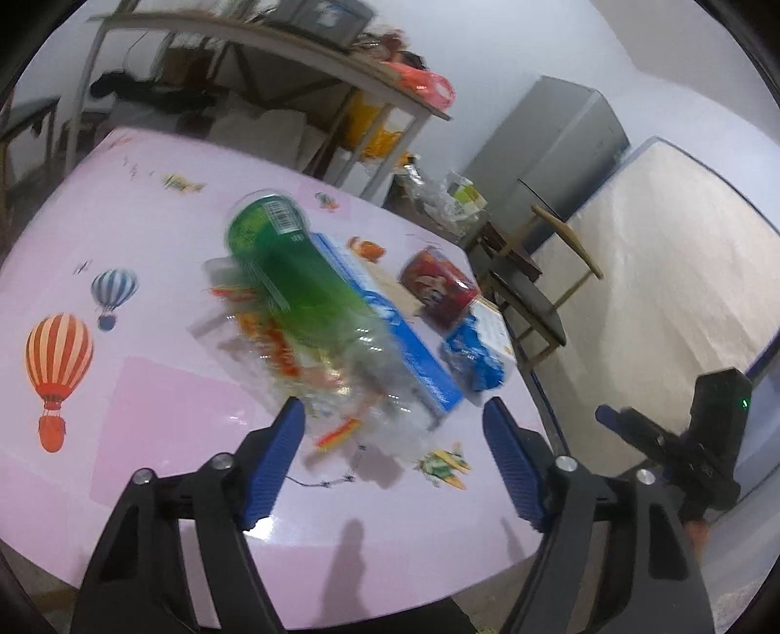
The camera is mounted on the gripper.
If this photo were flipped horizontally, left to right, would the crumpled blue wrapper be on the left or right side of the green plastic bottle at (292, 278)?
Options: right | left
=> left
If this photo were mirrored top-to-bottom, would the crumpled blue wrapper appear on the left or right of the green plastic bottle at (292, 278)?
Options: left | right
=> right
